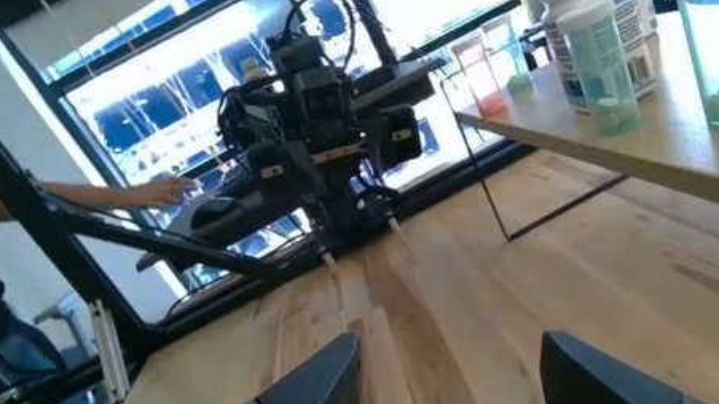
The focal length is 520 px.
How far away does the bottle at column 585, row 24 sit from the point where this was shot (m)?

Estimated at 0.266 metres.

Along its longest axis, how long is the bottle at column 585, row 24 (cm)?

I'd guess 6.9 centimetres.

